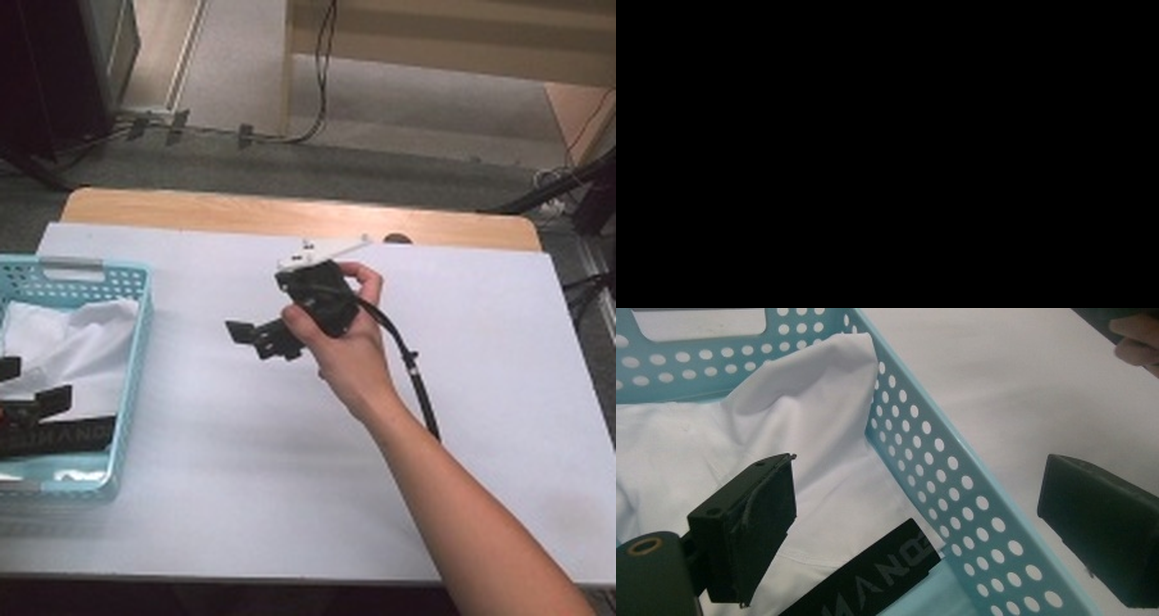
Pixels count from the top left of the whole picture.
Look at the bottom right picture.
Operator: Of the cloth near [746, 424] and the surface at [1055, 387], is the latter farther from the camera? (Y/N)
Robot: Y.
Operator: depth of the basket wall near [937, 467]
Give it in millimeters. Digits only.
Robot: 191
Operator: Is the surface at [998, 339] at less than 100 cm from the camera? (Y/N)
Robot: Y.
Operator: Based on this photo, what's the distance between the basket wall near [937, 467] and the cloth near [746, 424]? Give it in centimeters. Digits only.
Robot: 14.6
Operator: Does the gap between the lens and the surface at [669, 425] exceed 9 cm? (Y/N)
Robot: Y.
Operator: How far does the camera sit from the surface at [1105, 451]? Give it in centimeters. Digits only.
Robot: 36.2
